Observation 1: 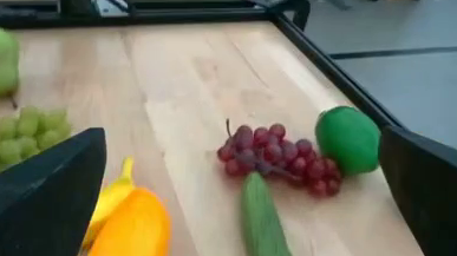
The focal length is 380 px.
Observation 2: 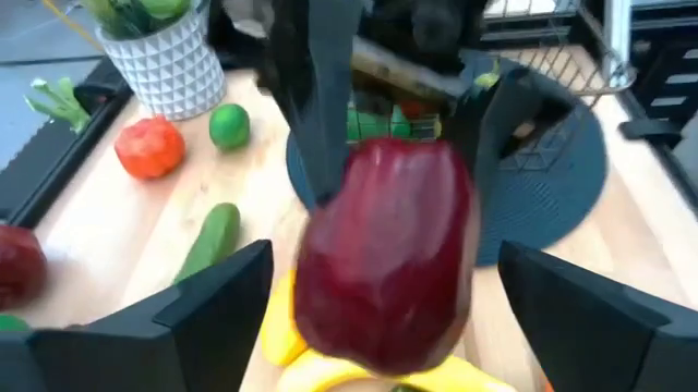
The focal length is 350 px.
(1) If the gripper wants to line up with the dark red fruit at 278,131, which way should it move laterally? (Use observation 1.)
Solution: right
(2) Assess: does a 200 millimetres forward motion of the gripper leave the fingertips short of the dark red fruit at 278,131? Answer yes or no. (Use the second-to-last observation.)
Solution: yes
